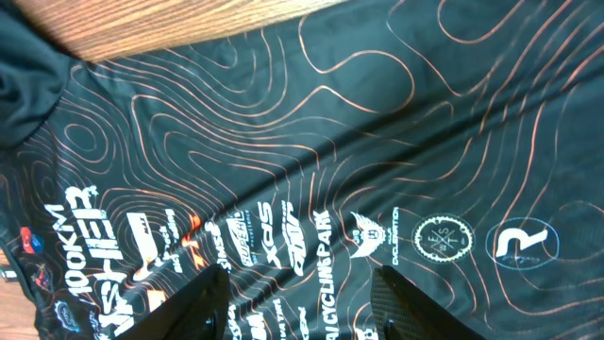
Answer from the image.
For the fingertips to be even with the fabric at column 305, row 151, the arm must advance 15.9 centimeters.
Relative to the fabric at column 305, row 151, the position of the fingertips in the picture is lower.
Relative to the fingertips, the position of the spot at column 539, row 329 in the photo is lower.
